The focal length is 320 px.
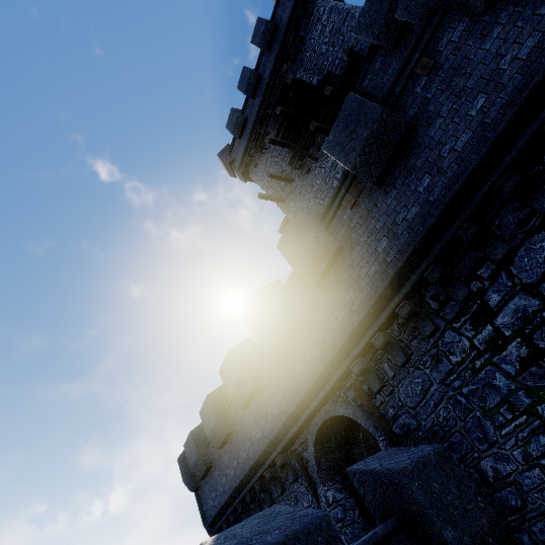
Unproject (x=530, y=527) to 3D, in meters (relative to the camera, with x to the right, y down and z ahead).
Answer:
(4.36, 4.30, 5.36)

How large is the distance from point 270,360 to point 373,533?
244 inches

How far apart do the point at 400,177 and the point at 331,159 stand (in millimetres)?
9242

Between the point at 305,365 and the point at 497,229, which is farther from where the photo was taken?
the point at 305,365

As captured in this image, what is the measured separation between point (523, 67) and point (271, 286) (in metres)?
7.94

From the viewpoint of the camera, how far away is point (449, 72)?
6.12 metres

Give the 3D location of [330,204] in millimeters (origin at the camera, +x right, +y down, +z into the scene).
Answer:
(1558, -1800, 8616)

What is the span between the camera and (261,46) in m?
18.9

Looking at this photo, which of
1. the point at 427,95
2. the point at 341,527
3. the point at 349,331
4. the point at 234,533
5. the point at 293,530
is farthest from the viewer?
the point at 341,527

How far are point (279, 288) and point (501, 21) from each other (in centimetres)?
813

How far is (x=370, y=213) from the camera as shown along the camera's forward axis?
7.54m

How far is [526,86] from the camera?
515 centimetres

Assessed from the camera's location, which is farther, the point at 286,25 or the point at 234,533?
the point at 286,25

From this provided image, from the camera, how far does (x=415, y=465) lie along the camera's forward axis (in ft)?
17.7

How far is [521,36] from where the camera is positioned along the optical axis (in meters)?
5.21

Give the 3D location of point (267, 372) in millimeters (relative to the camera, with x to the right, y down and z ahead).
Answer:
(-134, 3373, 10849)

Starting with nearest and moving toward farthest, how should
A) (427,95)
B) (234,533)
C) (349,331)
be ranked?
(234,533)
(427,95)
(349,331)

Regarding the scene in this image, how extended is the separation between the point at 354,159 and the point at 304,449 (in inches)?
337

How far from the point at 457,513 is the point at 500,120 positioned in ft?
20.9

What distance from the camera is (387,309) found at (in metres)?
7.21

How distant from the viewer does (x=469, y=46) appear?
5.84 m

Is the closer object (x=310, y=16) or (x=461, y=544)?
(x=461, y=544)

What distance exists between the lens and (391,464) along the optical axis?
5568mm
